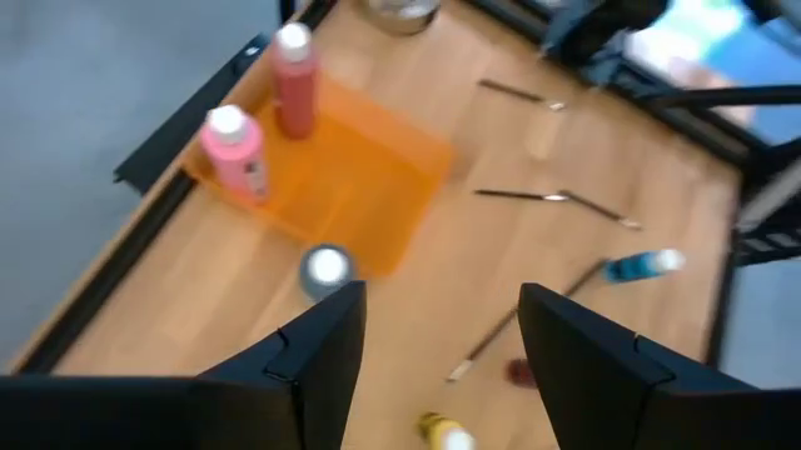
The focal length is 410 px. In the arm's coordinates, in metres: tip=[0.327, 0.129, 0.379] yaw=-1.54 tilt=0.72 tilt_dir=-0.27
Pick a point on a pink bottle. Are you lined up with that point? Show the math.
Pink bottle: pixel (293, 56)
Spot straight below the gripper: (332, 352)
Offset right in the picture ≈ -0.064 m
Offset up in the picture ≈ 0.263 m
Picture right, in the arm's axes = (cos(yaw), sin(yaw)) = (cos(-1.54), sin(-1.54)) = (0.031, -1.000)
Picture up, in the arm's axes = (-sin(yaw), cos(yaw)) = (1.000, 0.031)
Move = offset right × picture right + offset up × picture up = -0.064 × (0.031, -1.000) + 0.263 × (1.000, 0.031) = (0.261, 0.072) m
New position = tip + move = (0.327, 0.129) + (0.261, 0.072) = (0.588, 0.201) m
Distance to move = √(0.261² + 0.072²) = 0.271 m
Lined up (within 0.02 m)? 0.271 ≥ 0.02, so no
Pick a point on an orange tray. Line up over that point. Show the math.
Orange tray: pixel (354, 179)
Spot straight below the gripper: (332, 352)
Offset right in the picture ≈ 0.017 m
Offset up in the picture ≈ 0.215 m
Picture right, in the arm's axes = (cos(yaw), sin(yaw)) = (cos(-1.54), sin(-1.54)) = (0.031, -1.000)
Picture up, in the arm's axes = (-sin(yaw), cos(yaw)) = (1.000, 0.031)
Move = offset right × picture right + offset up × picture up = 0.017 × (0.031, -1.000) + 0.215 × (1.000, 0.031) = (0.216, -0.010) m
New position = tip + move = (0.327, 0.129) + (0.216, -0.010) = (0.543, 0.119) m
Distance to move = √(0.216² + (-0.010)²) = 0.216 m
Lined up to begin with (within 0.02 m)? 0.216 ≥ 0.02, so no
